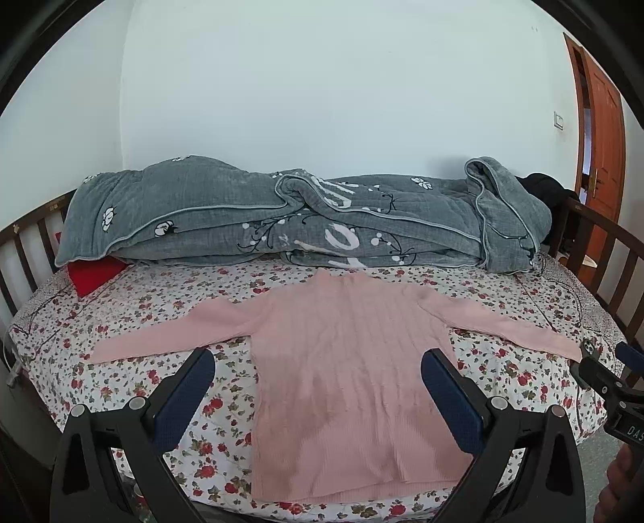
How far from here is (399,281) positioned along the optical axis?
2.062ft

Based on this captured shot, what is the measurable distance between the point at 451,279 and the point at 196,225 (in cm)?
72.7

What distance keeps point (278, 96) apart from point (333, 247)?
0.651 meters

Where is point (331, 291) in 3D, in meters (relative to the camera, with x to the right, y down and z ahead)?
(0.032, 0.029, 0.580)

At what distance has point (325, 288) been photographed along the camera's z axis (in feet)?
1.934

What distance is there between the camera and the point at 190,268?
70.2 centimetres

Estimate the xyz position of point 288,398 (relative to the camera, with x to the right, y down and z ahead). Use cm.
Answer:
(-4.3, 17.5, 33.3)

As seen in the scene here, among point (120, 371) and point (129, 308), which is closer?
point (120, 371)

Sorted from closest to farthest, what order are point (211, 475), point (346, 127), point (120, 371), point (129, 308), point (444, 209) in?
point (211, 475)
point (120, 371)
point (129, 308)
point (444, 209)
point (346, 127)

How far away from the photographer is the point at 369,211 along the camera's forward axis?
0.676 m

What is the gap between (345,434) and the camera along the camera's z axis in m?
0.283

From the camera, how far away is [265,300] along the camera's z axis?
1.835ft

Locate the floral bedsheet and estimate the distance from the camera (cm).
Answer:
(129, 321), 47.2 cm

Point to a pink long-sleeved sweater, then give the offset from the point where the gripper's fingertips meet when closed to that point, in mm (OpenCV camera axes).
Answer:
[342, 361], offset (41, 103, 267)

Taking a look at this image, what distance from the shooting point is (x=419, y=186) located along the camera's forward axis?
0.828 metres

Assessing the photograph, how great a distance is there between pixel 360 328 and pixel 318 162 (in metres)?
0.696

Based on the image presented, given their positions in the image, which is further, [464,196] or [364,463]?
[464,196]

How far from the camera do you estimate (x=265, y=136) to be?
2.745ft

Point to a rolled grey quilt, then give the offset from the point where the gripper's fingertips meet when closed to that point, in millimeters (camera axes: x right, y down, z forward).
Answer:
(301,216), offset (-45, -209, 542)

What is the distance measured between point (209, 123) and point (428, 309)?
1.026m
